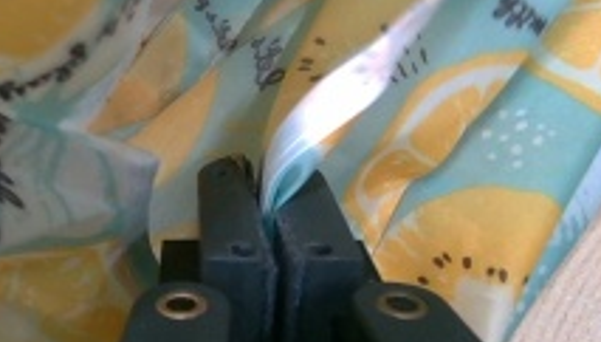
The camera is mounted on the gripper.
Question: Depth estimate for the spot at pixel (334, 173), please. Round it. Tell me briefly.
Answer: About 10 cm.

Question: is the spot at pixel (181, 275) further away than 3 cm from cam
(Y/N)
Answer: Y

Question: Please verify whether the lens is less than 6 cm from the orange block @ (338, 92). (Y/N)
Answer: I don't see the orange block anywhere in the frame.

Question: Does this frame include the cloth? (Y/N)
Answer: Y

